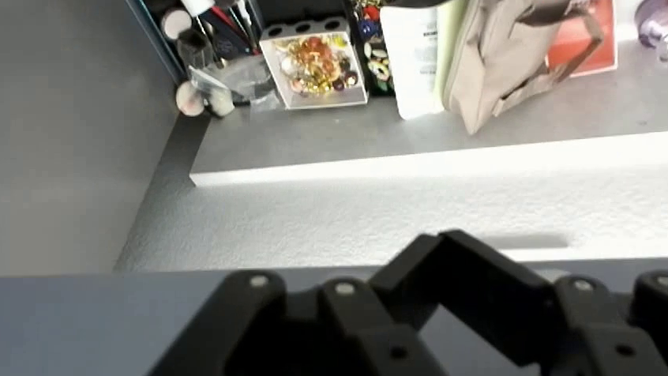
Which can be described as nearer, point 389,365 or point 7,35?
point 389,365

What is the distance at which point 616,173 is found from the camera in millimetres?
584

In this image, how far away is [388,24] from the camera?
59.4 cm

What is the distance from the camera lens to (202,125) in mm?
791

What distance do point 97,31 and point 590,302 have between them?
2.116 ft

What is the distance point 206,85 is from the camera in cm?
75.2

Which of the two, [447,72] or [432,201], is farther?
[432,201]

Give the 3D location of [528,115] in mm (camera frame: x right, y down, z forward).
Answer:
(212, -79, 633)

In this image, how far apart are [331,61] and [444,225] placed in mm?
234

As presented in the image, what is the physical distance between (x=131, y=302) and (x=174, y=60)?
1.785ft

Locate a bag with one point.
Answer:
(500, 6)

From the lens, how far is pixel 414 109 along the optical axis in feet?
2.213

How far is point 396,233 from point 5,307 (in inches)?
16.05

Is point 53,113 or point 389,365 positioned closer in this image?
point 389,365

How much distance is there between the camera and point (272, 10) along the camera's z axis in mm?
668

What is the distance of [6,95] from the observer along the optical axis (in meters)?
0.518

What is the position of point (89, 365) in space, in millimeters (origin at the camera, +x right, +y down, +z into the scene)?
(-99, 72, 234)

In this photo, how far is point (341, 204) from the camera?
65.8 cm
